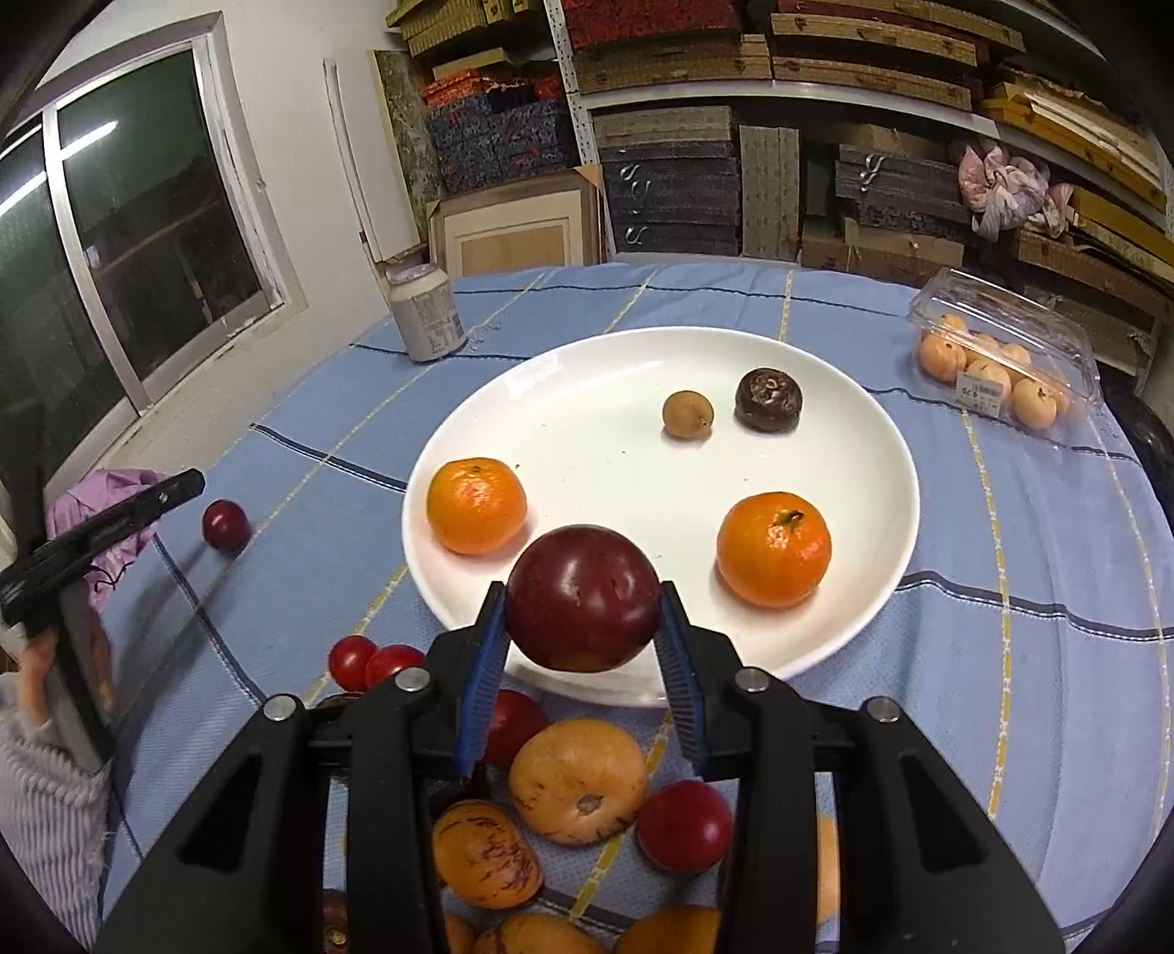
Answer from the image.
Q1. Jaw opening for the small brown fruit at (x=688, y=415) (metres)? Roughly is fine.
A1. approx. 0.03 m

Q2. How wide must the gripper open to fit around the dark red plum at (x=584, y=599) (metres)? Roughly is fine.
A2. approx. 0.04 m

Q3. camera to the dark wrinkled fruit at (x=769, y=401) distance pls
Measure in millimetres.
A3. approx. 238 mm

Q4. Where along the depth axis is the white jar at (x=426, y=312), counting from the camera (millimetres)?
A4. approx. 389 mm

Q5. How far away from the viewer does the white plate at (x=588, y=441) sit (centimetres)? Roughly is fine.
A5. approx. 27 cm

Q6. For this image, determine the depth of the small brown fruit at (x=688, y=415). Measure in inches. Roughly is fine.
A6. approx. 10 in

